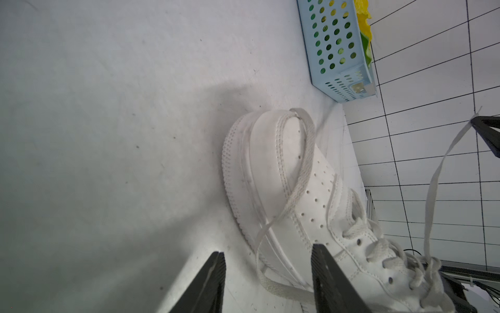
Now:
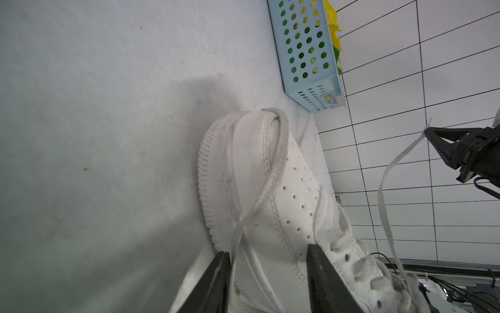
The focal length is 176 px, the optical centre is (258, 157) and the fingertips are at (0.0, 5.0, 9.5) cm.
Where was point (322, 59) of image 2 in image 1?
[350, 49]
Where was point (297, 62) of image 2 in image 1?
[324, 54]
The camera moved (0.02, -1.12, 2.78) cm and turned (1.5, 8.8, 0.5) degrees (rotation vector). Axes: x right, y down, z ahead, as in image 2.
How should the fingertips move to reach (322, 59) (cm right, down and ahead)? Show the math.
Match in image 1: (350, 49)
Lens distortion: small
Without the rotation = (350, 49) rotated by (-1.5, -8.8, -0.5) degrees = (316, 61)
Parallax in x = 316 − 322 = -6 px, too small to triangulate
Depth ≈ 24.9 cm
Right of the camera ≈ 9.1 cm
Down from the camera ≈ -13.0 cm
Offset = (right, down, depth) − fingertips = (9.1, -13.0, 24.9) − (0.0, 5.0, 9.5) = (9.1, -18.0, 15.4) cm
Is that point where the fingertips would close? no
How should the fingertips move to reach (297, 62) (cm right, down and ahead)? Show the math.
Match in image 1: (324, 54)
Lens distortion: small
Without the rotation = (324, 54) rotated by (-1.5, -8.8, -0.5) degrees = (293, 64)
Parallax in x = 293 − 297 = -4 px, too small to triangulate
Depth ≈ 26.8 cm
Right of the camera ≈ 5.9 cm
Down from the camera ≈ -13.5 cm
Offset = (right, down, depth) − fingertips = (5.9, -13.5, 26.8) − (0.0, 5.0, 9.5) = (5.9, -18.5, 17.3) cm
Is that point where the fingertips would close? no
